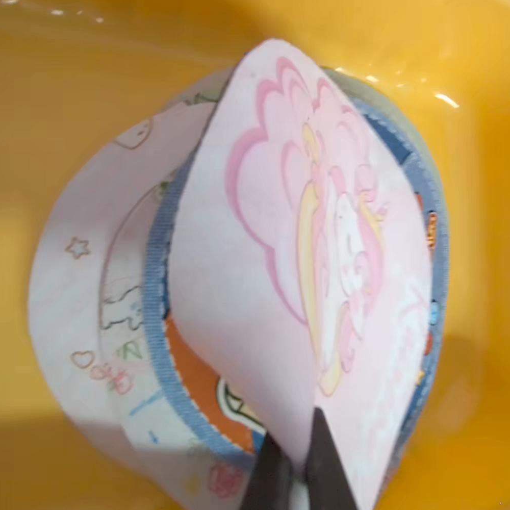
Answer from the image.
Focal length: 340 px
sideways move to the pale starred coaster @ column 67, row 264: left by 93 millimetres
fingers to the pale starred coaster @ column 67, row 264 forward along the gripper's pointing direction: 56 millimetres
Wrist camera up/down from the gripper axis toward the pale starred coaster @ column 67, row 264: up
